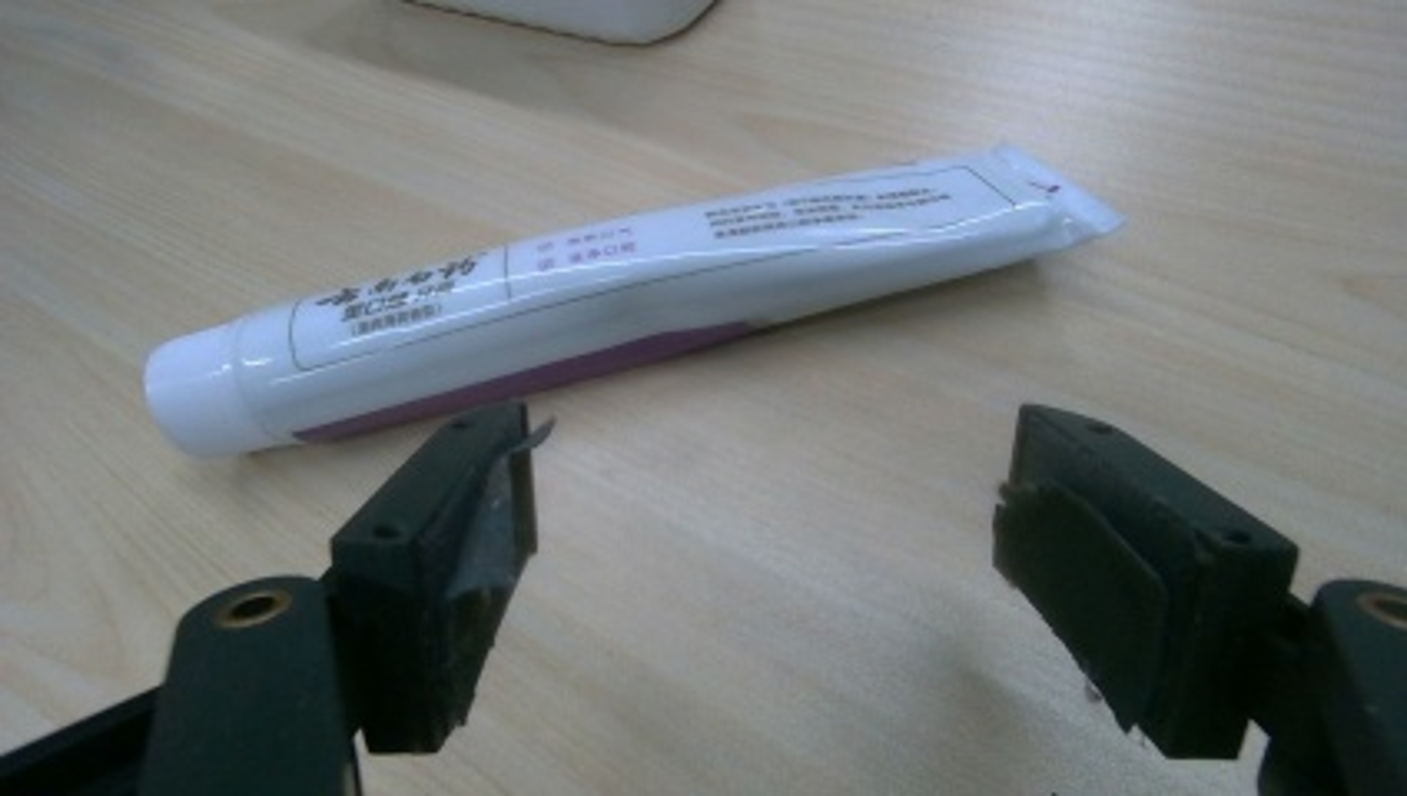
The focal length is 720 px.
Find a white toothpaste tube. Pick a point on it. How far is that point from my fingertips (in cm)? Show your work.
Where the fingertips would meet: at (758, 453), depth: about 11.2 cm
White toothpaste tube: at (549, 310), depth: about 14.4 cm
Forward = object depth - fingertip depth = 14.4 - 11.2 = 3.2 cm
Right of the fingertips: about -3.9 cm
Down from the fingertips: about -2.6 cm
Total distance = sqrt(forward^2 + right^2 + down^2) = sqrt(3.2^2 + (-3.9)^2 + (-2.6)^2) = 5.7 cm
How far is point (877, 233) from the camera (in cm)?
14.6
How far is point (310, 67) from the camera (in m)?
0.257
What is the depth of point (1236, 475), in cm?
13.4
